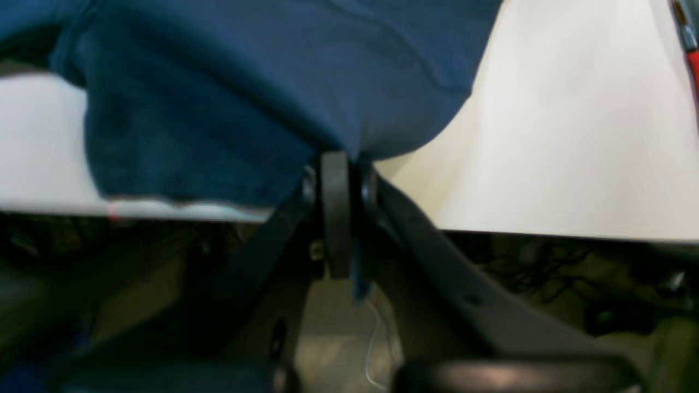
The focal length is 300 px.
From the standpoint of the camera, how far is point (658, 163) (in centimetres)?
22.0

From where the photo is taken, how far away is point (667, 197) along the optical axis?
225 millimetres

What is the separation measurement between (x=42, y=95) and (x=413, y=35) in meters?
0.197

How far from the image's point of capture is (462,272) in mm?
63

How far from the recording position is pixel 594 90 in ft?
0.675

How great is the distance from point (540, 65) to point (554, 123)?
4.0 cm

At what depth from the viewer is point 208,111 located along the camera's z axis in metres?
0.149

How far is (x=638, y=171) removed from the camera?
8.57 inches

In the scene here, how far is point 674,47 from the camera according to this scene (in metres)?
0.216

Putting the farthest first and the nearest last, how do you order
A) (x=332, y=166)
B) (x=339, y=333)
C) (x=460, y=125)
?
(x=339, y=333) → (x=460, y=125) → (x=332, y=166)

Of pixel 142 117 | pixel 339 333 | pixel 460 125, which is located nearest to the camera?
pixel 142 117

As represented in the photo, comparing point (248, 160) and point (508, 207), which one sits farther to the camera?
point (508, 207)

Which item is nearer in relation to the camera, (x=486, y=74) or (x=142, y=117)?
(x=142, y=117)

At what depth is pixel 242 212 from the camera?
0.160 meters

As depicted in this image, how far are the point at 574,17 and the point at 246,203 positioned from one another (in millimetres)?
243

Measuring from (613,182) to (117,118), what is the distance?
312 millimetres

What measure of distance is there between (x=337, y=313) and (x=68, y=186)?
0.876 metres

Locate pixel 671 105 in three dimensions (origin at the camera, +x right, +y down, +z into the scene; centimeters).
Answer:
(24.0, -6.8, 21.9)

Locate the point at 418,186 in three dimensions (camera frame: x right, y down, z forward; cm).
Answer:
(4.3, -0.7, 18.9)

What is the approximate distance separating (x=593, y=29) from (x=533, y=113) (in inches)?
2.90

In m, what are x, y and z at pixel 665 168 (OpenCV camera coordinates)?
(0.238, -0.022, 0.222)

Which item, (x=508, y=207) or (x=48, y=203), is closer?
(x=48, y=203)

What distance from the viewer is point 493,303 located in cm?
5.5
